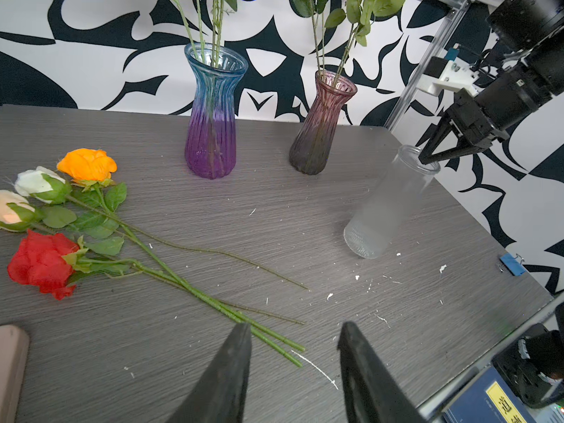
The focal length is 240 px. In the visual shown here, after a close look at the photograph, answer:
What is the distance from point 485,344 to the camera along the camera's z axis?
1.434ft

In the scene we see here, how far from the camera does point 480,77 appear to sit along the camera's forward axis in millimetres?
301

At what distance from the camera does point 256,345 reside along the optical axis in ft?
1.117

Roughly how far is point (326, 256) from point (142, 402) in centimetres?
33.6

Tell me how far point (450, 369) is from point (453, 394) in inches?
1.38

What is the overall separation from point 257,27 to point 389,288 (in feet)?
2.127

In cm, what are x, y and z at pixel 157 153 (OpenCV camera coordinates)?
(-27.4, -12.1, 53.1)

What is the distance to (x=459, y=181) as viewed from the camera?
2.633 feet

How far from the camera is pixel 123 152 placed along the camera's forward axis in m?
0.506

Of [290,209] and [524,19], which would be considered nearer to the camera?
[524,19]

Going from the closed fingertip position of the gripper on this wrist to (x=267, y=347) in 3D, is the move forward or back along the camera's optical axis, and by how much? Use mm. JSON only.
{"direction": "forward", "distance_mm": 247}

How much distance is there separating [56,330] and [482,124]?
1.884 feet

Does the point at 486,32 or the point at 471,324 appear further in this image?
the point at 486,32

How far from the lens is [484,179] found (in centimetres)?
73.3

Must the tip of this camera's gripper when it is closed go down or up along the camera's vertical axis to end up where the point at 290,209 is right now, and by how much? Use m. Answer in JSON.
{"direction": "up", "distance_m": 0.052}

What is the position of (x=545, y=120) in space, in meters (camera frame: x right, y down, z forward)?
(0.702, -0.226, 0.590)

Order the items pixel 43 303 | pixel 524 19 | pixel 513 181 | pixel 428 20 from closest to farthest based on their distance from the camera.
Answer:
1. pixel 524 19
2. pixel 43 303
3. pixel 513 181
4. pixel 428 20

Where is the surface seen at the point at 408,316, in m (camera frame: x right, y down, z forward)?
(0.235, 0.181, 0.434)

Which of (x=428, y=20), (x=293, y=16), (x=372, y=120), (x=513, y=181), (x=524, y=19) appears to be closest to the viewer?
(x=524, y=19)

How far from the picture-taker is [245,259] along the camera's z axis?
42.0cm

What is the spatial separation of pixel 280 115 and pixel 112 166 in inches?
20.07

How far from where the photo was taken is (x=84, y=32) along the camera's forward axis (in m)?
0.487

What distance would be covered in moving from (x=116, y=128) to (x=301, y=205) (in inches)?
17.87

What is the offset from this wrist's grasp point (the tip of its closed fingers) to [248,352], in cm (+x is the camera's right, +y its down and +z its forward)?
(-1.7, 0.6, 0.1)

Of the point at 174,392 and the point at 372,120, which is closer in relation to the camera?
the point at 174,392

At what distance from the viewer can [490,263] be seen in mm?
591

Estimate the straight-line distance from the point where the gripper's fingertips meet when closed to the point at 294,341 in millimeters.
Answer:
294
